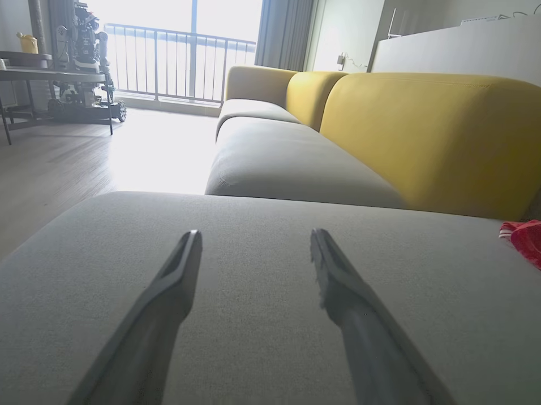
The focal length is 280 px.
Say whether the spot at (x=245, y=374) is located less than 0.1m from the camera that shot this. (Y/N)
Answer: N
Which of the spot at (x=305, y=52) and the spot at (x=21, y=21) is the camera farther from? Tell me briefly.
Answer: The spot at (x=305, y=52), by depth.
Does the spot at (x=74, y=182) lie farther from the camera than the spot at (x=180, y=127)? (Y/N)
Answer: N
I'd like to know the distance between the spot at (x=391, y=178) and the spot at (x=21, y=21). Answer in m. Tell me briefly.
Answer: Around 3.58m, point to point.
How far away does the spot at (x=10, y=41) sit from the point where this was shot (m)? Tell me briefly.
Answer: Depth: 2.27m.
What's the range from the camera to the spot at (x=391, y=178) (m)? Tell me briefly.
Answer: 0.93m, roughly.
